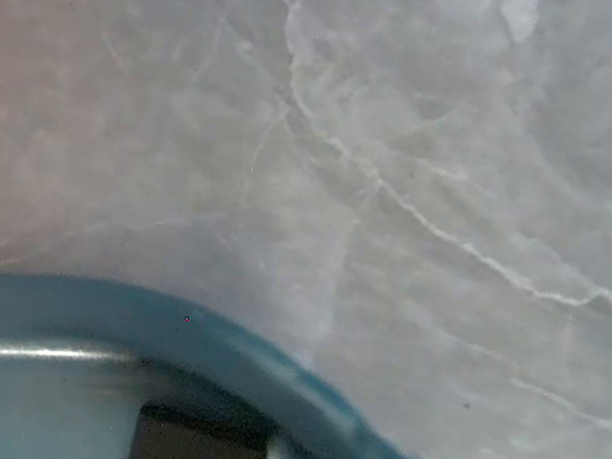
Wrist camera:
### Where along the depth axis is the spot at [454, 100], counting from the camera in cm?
13.1 cm

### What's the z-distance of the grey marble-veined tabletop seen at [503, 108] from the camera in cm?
13.2 cm

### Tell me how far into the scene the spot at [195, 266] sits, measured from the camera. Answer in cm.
12.3 cm

